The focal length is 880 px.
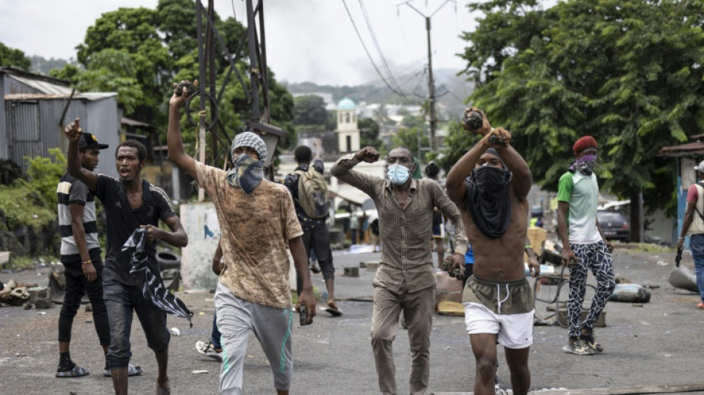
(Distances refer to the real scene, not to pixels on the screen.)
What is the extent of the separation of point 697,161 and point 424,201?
18.7 m

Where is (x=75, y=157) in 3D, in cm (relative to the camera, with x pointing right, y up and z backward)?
(-180, 26, -575)

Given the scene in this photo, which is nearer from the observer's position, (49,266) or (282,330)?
(282,330)

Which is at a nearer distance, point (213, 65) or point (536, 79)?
point (213, 65)

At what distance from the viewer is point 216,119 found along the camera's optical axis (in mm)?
11992

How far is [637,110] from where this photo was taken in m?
28.8

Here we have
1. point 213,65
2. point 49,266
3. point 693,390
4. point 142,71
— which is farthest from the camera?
point 142,71

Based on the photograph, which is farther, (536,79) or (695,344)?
(536,79)

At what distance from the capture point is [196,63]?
49.8 m

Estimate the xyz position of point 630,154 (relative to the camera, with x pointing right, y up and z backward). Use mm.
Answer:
(9180, 1418, -29109)

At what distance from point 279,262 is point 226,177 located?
61cm

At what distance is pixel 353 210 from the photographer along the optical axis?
222ft

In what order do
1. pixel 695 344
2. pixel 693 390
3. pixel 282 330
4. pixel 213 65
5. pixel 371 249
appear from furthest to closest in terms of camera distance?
pixel 371 249 > pixel 213 65 > pixel 695 344 > pixel 693 390 > pixel 282 330

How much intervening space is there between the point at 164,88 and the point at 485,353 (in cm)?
4789

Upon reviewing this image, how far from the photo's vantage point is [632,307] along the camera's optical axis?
12.6 m

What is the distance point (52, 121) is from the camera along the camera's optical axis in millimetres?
30172

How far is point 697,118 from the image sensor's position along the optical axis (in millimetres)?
27797

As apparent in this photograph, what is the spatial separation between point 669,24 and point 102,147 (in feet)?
83.9

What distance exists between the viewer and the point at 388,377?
6.03 metres

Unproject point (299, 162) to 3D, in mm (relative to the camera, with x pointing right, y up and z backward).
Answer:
(-654, 430, -10898)

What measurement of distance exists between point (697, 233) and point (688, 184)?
15470 millimetres

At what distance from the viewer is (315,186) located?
413 inches

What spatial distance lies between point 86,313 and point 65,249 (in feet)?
13.9
